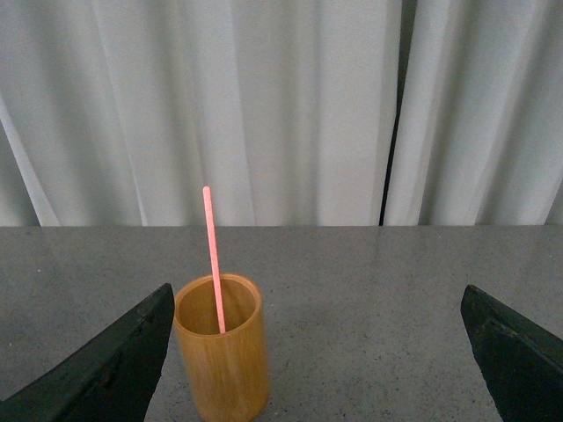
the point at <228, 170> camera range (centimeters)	60.9
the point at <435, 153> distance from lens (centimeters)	60.9
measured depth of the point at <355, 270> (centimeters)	54.2
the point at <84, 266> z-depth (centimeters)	56.1
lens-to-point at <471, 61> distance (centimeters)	53.2
